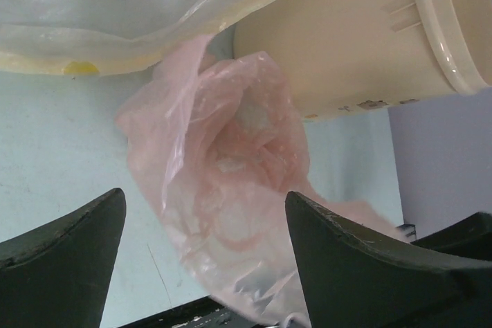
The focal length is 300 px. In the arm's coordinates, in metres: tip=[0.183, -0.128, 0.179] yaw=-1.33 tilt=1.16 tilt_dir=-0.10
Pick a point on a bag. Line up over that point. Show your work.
Bag: pixel (27, 34)
Spot straight below the gripper: (96, 205)
Gap right in the image ≈ -0.071 m
Gap up in the image ≈ 0.150 m
Image right, in the arm's axes = (cos(yaw), sin(yaw)) = (cos(-1.33), sin(-1.33)) = (0.238, -0.971)
Image up, in the arm's axes = (-sin(yaw), cos(yaw)) = (0.971, 0.238)
Move = gap right * image right + gap up * image up = -0.071 * (0.238, -0.971) + 0.150 * (0.971, 0.238) = (0.129, 0.105) m
Target = tip + move = (0.183, -0.128) + (0.129, 0.105) = (0.312, -0.023) m
Length of the move = sqrt(0.129^2 + 0.105^2) = 0.166 m
Lined up to begin with (within 0.02 m)? 0.166 >= 0.02, so no
